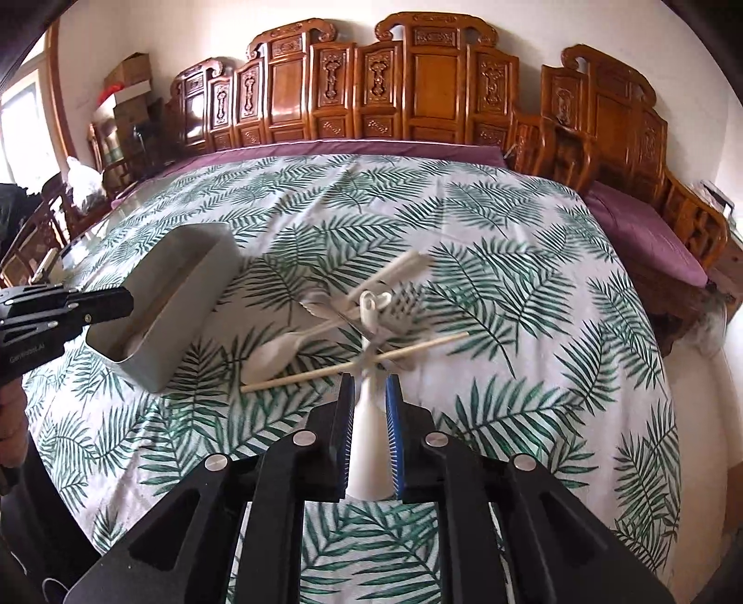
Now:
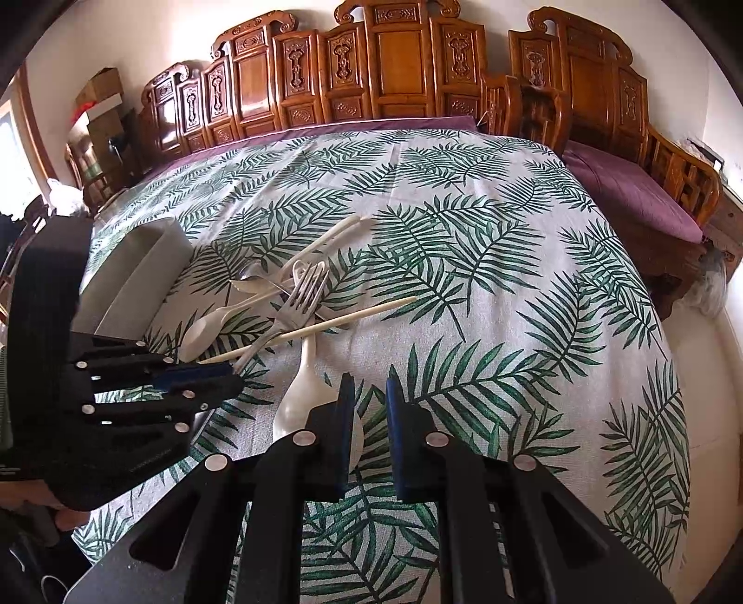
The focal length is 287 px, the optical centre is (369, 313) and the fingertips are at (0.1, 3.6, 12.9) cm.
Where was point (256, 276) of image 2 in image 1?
[324, 301]
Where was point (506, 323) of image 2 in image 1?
[546, 364]
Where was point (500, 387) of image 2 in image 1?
[541, 418]
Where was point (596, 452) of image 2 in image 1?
[610, 471]
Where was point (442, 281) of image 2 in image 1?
[495, 323]
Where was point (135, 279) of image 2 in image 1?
[188, 285]
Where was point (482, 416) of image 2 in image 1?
[528, 441]
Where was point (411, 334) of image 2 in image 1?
[471, 369]
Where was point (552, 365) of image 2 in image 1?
[580, 401]
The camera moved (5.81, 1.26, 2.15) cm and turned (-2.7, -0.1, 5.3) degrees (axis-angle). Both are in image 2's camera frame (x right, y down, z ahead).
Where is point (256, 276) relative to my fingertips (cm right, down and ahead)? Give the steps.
Match in image 1: (324, 301)
Lens distortion: too large to triangulate
Depth by eye ≈ 24.9 cm
Right of the camera ≈ -10.5 cm
Down from the camera ≈ -3.5 cm
From the fingertips = (right, down, depth) − fingertips = (-10.5, -3.5, 24.9) − (0.1, 3.6, 12.9) = (-10.6, -7.1, 12.0) cm
Would closing now pinch that exact spot? no
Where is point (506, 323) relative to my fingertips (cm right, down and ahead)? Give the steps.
Match in image 1: (546, 364)
Lens distortion: too large to triangulate
Depth by eye ≈ 19.6 cm
Right of the camera ≈ 10.2 cm
Down from the camera ≈ 0.7 cm
From the fingertips = (right, down, depth) − fingertips = (10.2, 0.7, 19.6) − (0.1, 3.6, 12.9) = (10.1, -2.9, 6.7) cm
Would closing now pinch that exact spot? no
